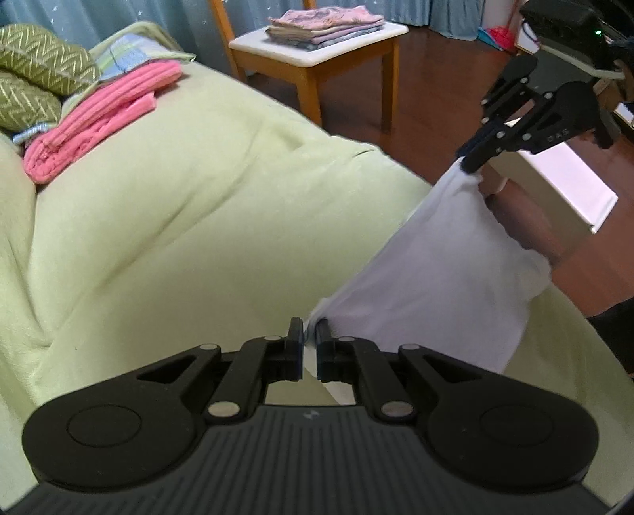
Q1. So how much further back is the pink folded cloth at (95, 122) than the yellow-green sofa at (178, 197), then?
A1. Approximately 97 mm.

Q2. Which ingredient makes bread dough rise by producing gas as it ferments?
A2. Yeast

Q3. which one closer to camera, the white box at (554, 185) or the wooden chair at (309, 57)?
A3. That's the white box.

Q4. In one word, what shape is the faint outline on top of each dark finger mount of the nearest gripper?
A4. Circle

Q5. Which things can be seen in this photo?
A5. There are two black grippers, a white cloth, a pale green sofa, green patterned cushions, folded fabrics, a wooden chair, a white box and blue curtains.

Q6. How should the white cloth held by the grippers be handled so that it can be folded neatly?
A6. Hold it by its corners or edges and keep it gently stretched so it doesn't bunch up.

